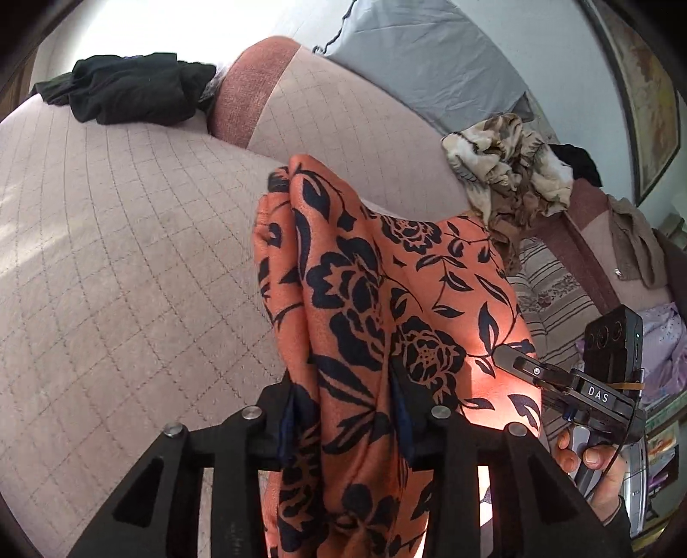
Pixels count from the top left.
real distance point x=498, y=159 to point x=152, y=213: 26.9in
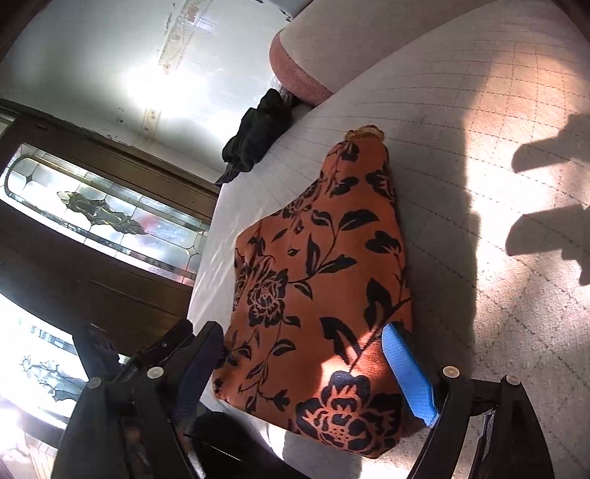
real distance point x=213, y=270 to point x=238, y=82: 29.6in
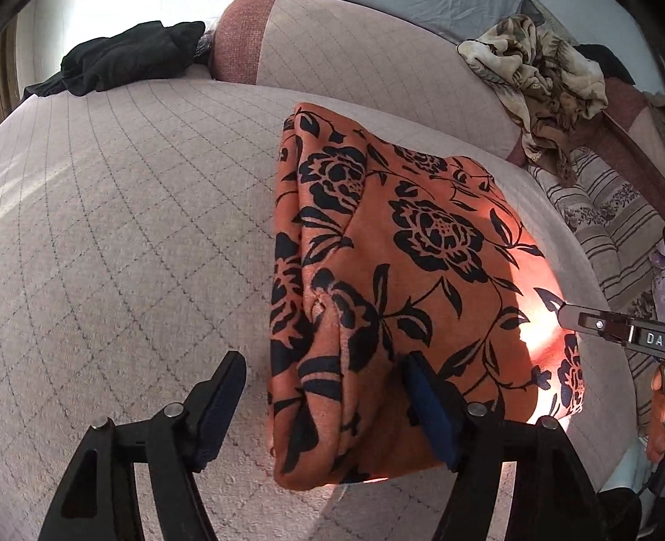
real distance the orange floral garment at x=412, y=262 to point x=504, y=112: 24.3in
